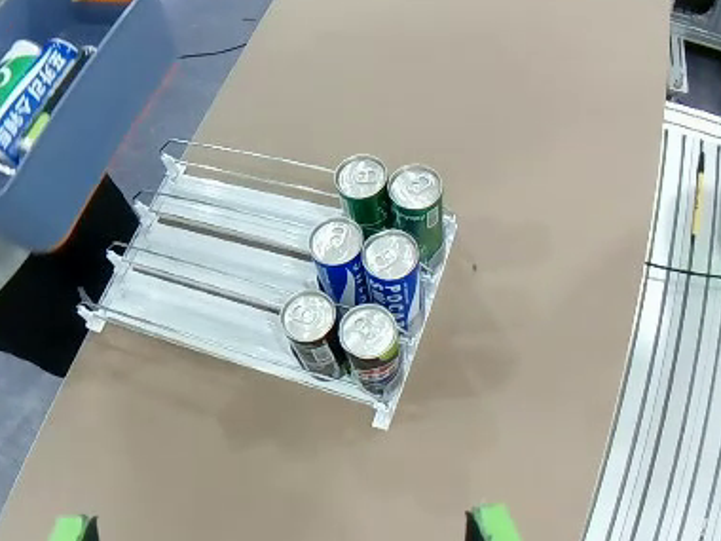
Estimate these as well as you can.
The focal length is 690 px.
From where the picture was taken, the surface at (568, 515) is about 24 in away.
From where the picture was taken, the surface at (154, 147) is about 82 in away.
Seen from the camera, the surface at (467, 6) lies at a depth of 37 in.
Measured from the camera, the surface at (541, 361) is 27 in away.
The distance from the camera to the surface at (230, 101) is 36 in.
From the look of it, the surface at (562, 517) is 24 in from the camera.
The range from the camera to the surface at (560, 519) is 24 in.
